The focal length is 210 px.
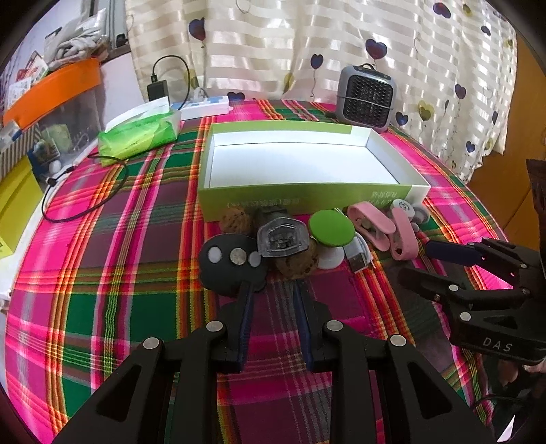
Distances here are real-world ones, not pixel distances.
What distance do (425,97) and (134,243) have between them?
842 millimetres

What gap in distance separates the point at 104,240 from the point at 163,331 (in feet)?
0.377

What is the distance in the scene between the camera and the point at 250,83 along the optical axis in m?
0.423

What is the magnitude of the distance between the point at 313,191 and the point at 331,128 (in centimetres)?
16.7

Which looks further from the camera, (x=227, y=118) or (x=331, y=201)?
(x=227, y=118)

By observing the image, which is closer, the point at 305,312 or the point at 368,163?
the point at 305,312

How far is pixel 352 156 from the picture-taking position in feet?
0.895

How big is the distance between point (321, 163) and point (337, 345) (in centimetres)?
22.5

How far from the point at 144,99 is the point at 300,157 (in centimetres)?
45.2

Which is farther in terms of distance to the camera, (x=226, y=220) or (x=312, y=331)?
(x=226, y=220)

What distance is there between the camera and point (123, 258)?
14.6 cm

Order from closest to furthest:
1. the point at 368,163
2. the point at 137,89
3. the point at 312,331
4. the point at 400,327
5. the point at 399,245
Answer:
the point at 312,331 < the point at 400,327 < the point at 399,245 < the point at 368,163 < the point at 137,89

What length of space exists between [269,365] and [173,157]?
0.265 metres

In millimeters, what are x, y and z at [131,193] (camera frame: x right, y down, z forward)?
(-165, -45, 202)

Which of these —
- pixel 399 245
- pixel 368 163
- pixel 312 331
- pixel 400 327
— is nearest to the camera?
pixel 312 331

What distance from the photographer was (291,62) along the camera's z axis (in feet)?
1.280

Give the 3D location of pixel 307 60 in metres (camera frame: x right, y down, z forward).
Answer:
(0.084, -0.412, 0.378)

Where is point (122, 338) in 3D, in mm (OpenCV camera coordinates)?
(-104, 74, 104)

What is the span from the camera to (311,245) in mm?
133

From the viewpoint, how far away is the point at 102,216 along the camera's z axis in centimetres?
17.5

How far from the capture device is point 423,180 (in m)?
0.196

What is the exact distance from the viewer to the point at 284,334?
12.0cm

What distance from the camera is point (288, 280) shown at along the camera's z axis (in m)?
0.146
